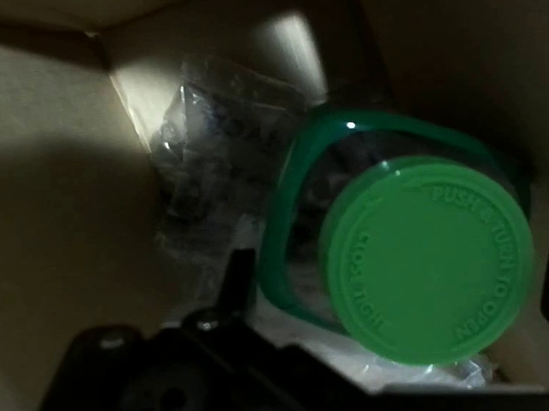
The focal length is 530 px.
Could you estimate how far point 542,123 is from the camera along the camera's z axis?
0.16 metres

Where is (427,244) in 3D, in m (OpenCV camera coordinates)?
(0.040, 0.010, 0.138)

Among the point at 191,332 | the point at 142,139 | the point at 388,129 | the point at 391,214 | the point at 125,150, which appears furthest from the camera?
the point at 142,139

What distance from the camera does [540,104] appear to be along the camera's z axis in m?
0.16

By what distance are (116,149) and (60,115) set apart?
0.184 feet

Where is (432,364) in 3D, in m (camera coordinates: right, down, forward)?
(0.044, 0.044, 0.146)

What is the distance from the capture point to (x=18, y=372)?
14.8 cm

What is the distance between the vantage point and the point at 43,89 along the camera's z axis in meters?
0.23

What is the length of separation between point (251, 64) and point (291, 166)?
189 millimetres

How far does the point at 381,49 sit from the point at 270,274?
205 mm

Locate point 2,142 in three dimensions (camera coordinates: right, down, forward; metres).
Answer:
(-0.092, -0.021, 0.186)

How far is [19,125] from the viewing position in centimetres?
20.1

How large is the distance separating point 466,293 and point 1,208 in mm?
142

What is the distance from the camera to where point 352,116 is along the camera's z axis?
16.5cm

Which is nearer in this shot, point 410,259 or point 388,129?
point 410,259

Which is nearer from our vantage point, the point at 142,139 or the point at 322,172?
the point at 322,172

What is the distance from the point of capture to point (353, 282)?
0.14 meters

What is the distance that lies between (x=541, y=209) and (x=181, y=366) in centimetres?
13.9

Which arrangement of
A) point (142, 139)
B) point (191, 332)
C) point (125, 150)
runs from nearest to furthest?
point (191, 332)
point (125, 150)
point (142, 139)

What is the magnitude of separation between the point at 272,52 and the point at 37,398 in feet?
0.81

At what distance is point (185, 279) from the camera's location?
299 mm

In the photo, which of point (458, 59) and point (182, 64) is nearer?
point (458, 59)

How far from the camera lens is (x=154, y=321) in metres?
0.24
